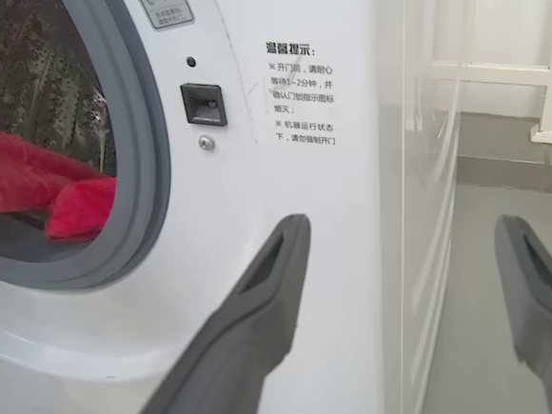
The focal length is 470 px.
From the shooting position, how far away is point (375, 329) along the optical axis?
0.901 feet

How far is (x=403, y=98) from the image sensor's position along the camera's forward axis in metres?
0.235

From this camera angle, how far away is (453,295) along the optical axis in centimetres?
75.5

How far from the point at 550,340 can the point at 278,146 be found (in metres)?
0.177

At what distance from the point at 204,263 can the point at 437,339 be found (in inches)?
18.93

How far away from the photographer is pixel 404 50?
0.226 metres

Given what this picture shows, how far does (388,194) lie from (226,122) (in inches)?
3.75

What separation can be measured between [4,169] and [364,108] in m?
0.306

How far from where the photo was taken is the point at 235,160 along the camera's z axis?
0.272m

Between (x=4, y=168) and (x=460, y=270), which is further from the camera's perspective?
(x=460, y=270)

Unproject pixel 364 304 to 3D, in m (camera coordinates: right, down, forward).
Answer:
(0.050, 0.056, 0.266)

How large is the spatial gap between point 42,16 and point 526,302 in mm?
786

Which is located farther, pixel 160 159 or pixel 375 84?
pixel 160 159

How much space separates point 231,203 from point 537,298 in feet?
0.751

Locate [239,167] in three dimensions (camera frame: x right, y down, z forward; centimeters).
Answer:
(-2.0, -2.2, 27.4)

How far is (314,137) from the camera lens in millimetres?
222

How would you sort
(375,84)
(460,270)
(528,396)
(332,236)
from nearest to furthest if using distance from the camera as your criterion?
(375,84) → (332,236) → (528,396) → (460,270)

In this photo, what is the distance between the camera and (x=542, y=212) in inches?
36.03

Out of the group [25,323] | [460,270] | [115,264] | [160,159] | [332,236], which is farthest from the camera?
[460,270]

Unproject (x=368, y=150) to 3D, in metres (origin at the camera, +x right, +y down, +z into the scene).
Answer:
(0.043, -0.026, 0.214)

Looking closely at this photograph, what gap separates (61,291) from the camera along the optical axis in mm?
425

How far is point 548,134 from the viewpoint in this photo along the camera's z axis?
1.021m
